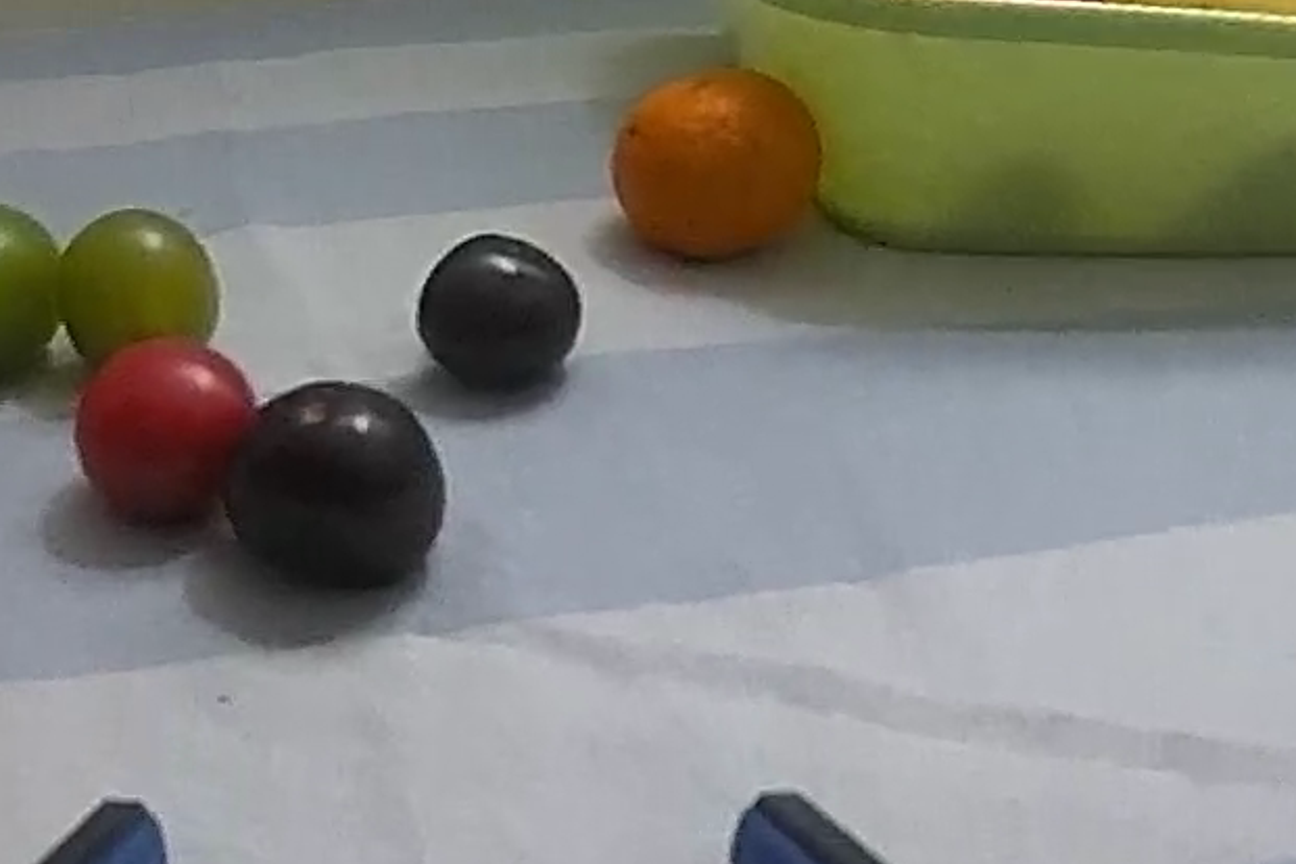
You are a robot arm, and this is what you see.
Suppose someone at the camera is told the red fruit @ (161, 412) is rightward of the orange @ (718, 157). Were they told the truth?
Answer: no
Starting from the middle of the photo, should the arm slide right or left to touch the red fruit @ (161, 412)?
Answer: left
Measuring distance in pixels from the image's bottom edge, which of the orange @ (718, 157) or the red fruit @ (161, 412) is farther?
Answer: the orange
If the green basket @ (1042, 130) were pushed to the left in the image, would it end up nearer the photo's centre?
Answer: yes
